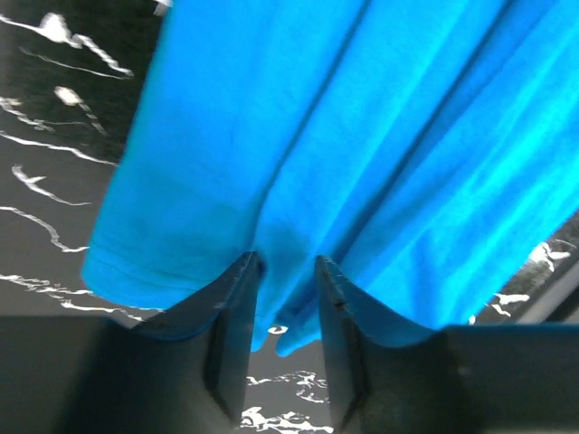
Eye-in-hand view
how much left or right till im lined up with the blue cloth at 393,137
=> From here, 43 millimeters to the right.
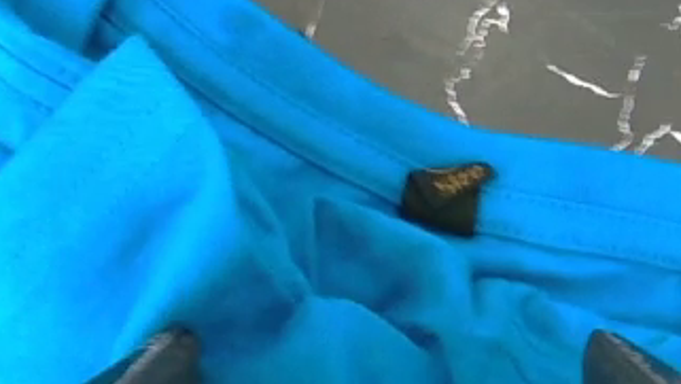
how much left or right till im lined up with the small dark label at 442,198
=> From here, 11 millimeters to the right.
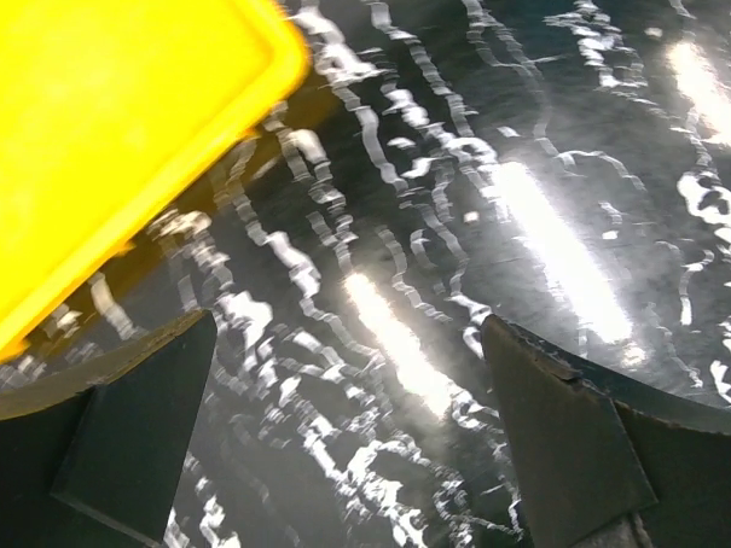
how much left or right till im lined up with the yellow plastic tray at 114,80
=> From here, 171 millimeters to the left.
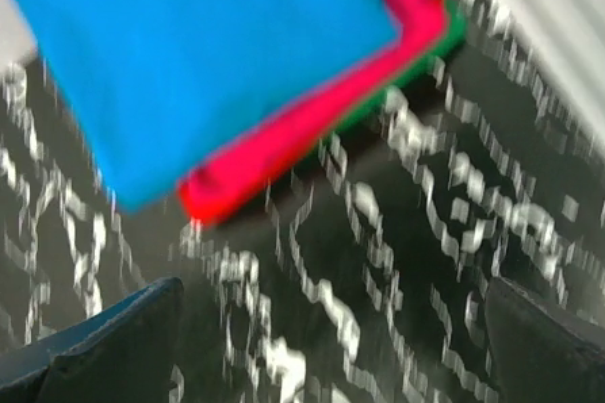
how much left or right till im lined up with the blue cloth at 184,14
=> From here, 91 millimeters to the left.
